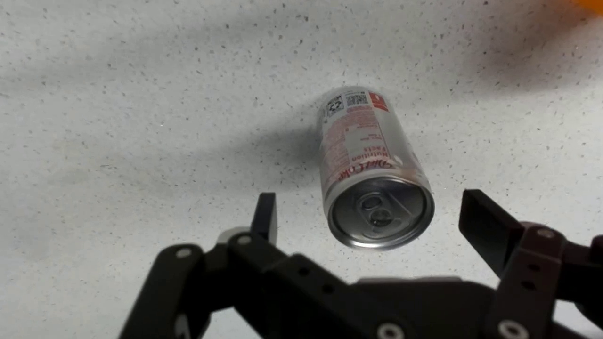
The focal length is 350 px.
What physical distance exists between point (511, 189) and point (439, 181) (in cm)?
6.5

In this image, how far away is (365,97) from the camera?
233 mm

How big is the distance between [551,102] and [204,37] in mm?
252

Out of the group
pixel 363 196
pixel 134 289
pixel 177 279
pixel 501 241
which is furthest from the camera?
pixel 134 289

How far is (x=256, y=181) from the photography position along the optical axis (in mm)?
293

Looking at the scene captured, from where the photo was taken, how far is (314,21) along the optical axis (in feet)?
0.72

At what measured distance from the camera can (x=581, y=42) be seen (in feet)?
0.76

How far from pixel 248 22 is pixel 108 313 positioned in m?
0.37

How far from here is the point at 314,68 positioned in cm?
23.8

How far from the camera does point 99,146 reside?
27.0cm

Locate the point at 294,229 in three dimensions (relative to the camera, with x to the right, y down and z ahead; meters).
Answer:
(-0.009, 0.057, 0.325)

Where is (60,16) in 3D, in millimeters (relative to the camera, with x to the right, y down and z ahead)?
(-151, -95, 215)

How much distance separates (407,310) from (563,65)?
0.24 metres

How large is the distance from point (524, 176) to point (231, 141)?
0.808 feet

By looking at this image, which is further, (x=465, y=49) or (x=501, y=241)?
(x=465, y=49)

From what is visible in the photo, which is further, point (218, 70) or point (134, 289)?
point (134, 289)

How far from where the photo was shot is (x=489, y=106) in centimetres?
25.7

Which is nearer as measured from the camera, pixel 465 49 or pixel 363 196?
pixel 363 196

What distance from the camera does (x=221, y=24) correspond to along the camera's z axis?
220 mm

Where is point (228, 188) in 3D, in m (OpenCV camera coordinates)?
(-0.065, 0.016, 0.296)

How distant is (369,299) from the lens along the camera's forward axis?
0.08 meters

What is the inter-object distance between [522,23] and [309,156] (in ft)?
0.56

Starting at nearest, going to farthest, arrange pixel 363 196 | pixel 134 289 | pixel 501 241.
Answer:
pixel 501 241
pixel 363 196
pixel 134 289
